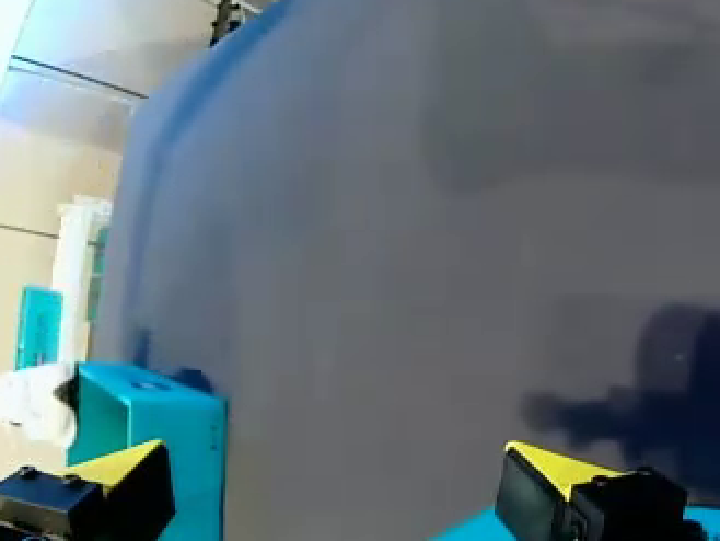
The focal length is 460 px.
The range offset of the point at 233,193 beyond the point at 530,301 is 12 inches.
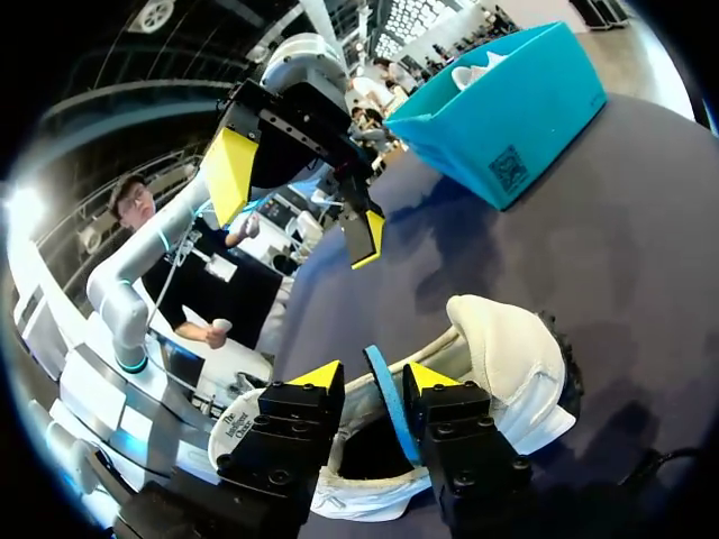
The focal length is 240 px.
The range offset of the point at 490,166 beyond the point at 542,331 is 5 inches.
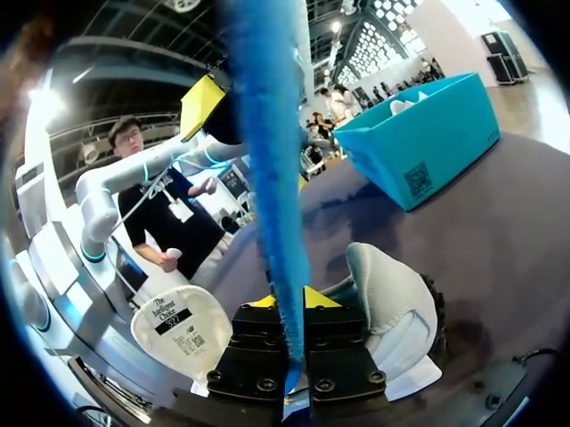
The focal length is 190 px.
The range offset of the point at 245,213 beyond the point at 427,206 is 135 inches.
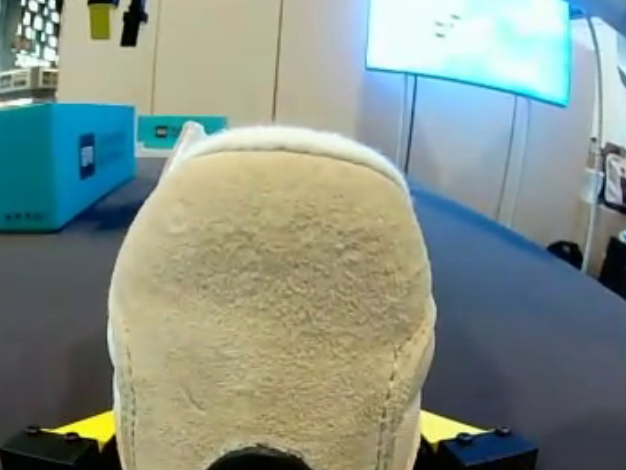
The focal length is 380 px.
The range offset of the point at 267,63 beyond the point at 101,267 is 71 inches.
